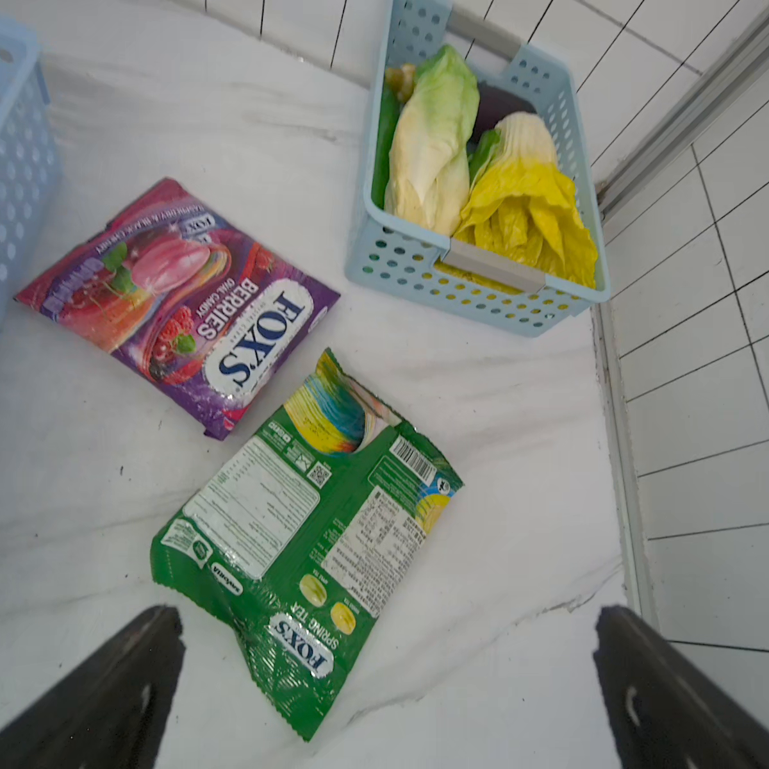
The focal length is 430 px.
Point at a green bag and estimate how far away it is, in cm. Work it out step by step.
Location: (297, 537)
Opposite edges: (227, 462), (384, 605)
Size in pixels = √((384 − 227)² + (605 − 462)²) = 212 px
Real size ≈ 12.5 cm
Depth = focal length × real size / size in pixels = 430 × 12.5 / 212 = 25.4 cm
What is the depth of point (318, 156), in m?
0.40
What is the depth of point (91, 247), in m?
0.28
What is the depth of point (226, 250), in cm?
30.6
